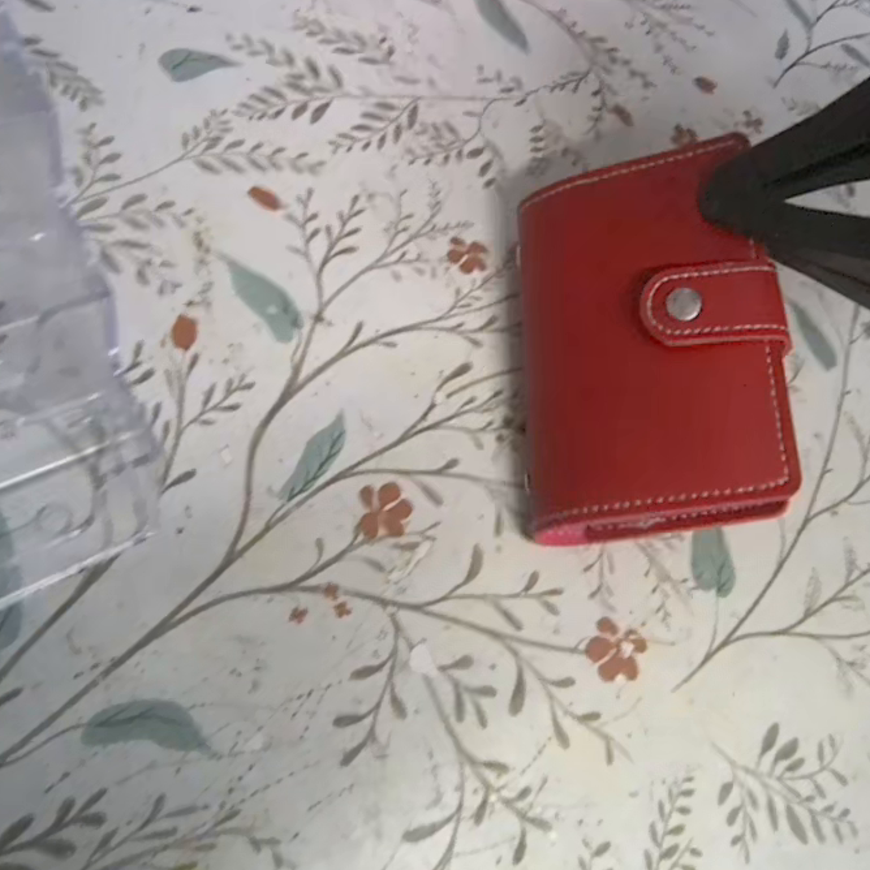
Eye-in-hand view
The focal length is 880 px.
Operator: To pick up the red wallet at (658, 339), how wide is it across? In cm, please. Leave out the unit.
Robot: 7
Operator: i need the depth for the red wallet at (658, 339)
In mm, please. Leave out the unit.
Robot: 242
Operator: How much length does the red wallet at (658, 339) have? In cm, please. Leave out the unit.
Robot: 10
